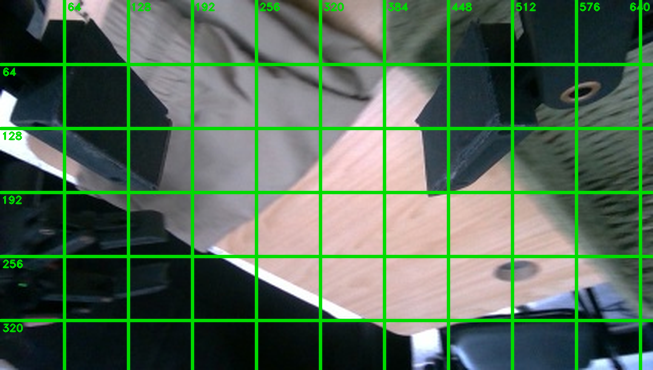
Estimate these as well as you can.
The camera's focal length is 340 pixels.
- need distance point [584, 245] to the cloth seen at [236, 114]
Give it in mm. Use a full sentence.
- Between point [584, 245] and the cloth seen at [236, 114], the distance is 242 millimetres.
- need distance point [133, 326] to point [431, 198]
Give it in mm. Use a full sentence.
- A straight line from point [133, 326] to point [431, 198] would be 967 millimetres long.
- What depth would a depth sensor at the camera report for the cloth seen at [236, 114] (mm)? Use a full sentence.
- The camera depth at the cloth seen at [236, 114] is 263 millimetres.
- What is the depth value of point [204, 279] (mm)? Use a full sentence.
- Point [204, 279] appears at a camera distance of 1171 millimetres.
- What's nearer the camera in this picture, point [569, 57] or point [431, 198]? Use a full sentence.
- Between point [569, 57] and point [431, 198], the lens is nearest to point [569, 57].
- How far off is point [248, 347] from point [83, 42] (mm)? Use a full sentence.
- The actual distance between point [83, 42] and point [248, 347] is close to 1301 millimetres.
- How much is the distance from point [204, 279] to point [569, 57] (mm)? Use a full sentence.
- The vector from point [204, 279] to point [569, 57] has a length of 1263 millimetres.
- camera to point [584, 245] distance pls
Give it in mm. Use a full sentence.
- The distance from the camera to point [584, 245] comes out to 175 millimetres.
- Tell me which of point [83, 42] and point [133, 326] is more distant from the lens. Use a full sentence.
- Comparing point [133, 326] and point [83, 42], the more distant object is point [133, 326].
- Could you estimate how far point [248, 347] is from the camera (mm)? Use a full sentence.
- Point [248, 347] is at a depth of 1194 millimetres.
